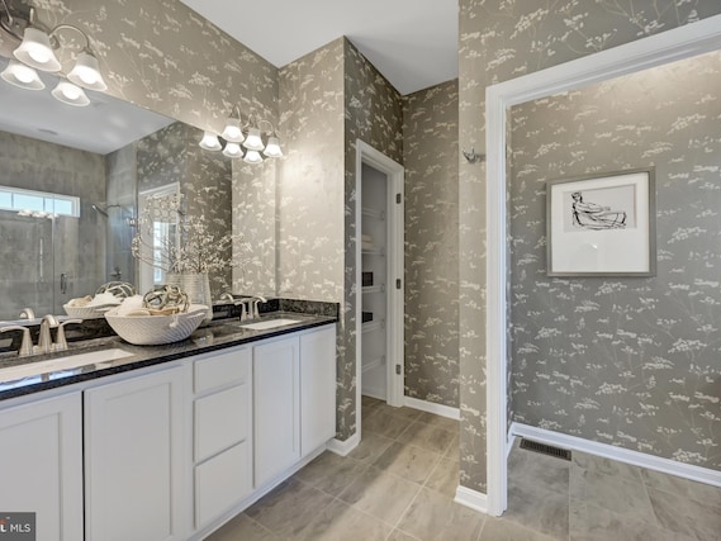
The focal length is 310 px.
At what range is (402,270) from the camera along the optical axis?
285 centimetres

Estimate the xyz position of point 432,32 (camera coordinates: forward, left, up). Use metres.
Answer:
(2.07, -0.48, 1.59)

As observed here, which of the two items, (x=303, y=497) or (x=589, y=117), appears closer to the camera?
(x=303, y=497)

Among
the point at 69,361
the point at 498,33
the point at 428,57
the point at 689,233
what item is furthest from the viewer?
the point at 428,57

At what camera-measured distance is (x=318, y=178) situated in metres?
2.21

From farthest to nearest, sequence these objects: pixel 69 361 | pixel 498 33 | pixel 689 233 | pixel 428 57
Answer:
pixel 428 57 > pixel 689 233 > pixel 498 33 > pixel 69 361

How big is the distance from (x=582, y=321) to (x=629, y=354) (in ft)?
1.01

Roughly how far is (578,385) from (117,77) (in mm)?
3375

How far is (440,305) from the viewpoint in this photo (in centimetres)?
270

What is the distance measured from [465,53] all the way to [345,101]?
806 mm

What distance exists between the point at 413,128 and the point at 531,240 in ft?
4.65

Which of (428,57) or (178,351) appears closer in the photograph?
(178,351)

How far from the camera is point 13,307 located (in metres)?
1.29

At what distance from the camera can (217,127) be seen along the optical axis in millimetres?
2096

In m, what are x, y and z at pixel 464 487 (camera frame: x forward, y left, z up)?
(1.70, -0.57, -1.18)

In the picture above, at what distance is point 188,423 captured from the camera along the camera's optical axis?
1300 mm

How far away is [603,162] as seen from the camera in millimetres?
2103

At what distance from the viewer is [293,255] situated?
2309 mm

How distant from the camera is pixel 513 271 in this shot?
240 cm

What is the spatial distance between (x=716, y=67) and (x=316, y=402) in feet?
10.2

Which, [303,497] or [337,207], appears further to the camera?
[337,207]

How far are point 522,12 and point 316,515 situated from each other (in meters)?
2.72

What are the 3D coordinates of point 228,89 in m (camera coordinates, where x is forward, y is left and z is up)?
(2.13, 0.92, 1.26)
